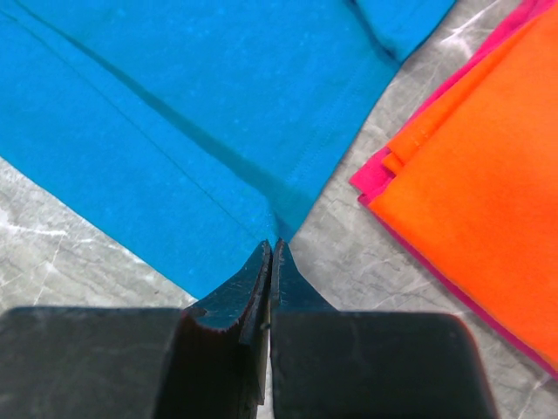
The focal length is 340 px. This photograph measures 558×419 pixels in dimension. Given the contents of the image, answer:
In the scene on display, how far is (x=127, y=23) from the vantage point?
0.19 m

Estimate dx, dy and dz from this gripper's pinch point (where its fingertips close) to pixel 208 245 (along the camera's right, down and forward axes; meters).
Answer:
(-0.039, 0.003, 0.049)

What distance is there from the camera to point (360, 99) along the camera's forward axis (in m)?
0.20

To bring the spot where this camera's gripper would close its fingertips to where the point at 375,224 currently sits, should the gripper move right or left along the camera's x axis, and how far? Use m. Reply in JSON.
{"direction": "right", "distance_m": 0.060}

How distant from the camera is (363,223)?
0.682ft

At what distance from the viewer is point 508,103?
6.56 inches

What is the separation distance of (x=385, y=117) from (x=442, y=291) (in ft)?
0.37

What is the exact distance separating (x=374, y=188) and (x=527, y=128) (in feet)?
0.26

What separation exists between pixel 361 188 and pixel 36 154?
0.606ft

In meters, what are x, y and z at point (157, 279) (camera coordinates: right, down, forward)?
(-0.076, 0.042, 0.201)

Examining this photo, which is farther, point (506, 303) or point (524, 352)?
point (524, 352)

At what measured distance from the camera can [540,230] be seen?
0.16 meters

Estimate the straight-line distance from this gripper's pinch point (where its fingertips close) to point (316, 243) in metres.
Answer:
0.06

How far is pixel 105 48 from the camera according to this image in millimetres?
190

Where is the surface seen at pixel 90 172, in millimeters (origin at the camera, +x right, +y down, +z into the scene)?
(-111, -20, 193)

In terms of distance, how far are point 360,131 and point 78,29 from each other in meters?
0.17

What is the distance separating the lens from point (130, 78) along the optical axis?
19.2cm

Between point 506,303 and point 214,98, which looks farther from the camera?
point 214,98

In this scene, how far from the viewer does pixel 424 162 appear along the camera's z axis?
169 millimetres

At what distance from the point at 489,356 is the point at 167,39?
0.906 feet

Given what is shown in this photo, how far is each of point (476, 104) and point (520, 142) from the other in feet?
0.09

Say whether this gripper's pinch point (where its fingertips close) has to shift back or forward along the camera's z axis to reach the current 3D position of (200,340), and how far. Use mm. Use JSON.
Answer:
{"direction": "back", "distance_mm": 108}

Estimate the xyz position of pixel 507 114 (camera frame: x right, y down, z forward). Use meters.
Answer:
(0.109, -0.046, 0.167)

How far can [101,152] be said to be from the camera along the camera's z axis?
19.2 centimetres

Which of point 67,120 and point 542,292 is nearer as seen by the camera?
point 542,292
